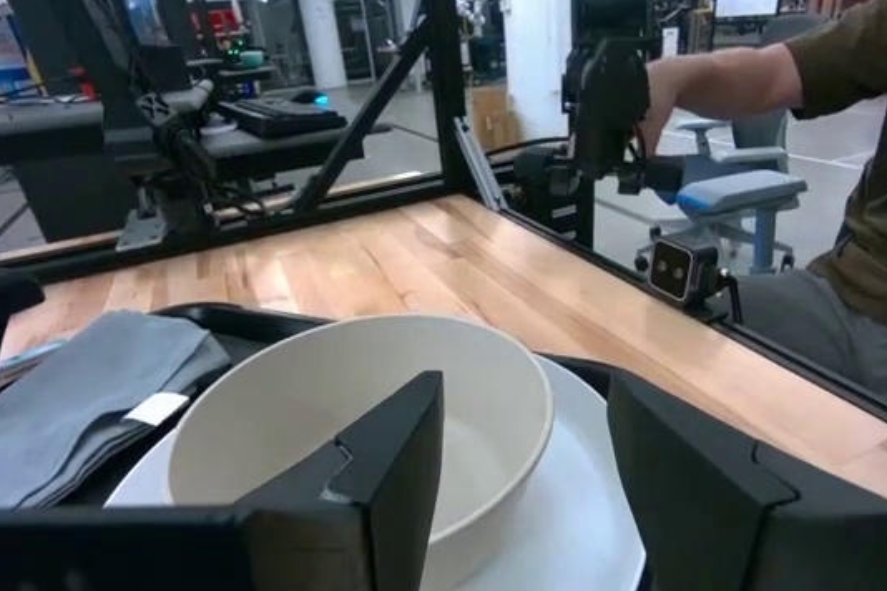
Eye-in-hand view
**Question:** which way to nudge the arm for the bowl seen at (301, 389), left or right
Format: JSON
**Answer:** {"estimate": "left"}

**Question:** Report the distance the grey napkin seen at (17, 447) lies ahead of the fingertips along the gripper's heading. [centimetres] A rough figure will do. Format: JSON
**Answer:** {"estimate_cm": 19}

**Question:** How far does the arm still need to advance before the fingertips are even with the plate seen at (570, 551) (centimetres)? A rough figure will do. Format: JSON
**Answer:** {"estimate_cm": 10}

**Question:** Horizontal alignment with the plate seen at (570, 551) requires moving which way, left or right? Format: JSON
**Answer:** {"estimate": "right"}

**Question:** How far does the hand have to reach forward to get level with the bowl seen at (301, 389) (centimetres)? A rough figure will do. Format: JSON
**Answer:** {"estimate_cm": 18}

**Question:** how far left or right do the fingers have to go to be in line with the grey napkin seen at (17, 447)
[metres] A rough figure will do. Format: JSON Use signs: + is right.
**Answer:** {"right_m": -0.30}

